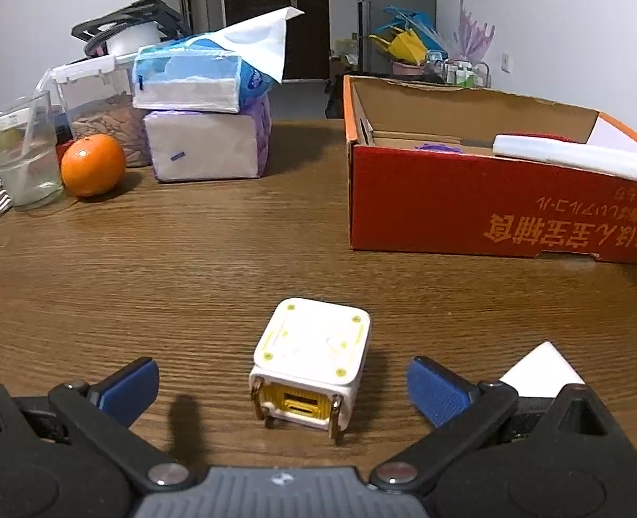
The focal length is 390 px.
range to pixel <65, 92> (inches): 12
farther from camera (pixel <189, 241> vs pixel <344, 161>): pixel <344, 161>
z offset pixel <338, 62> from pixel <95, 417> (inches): 151
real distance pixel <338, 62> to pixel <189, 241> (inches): 167
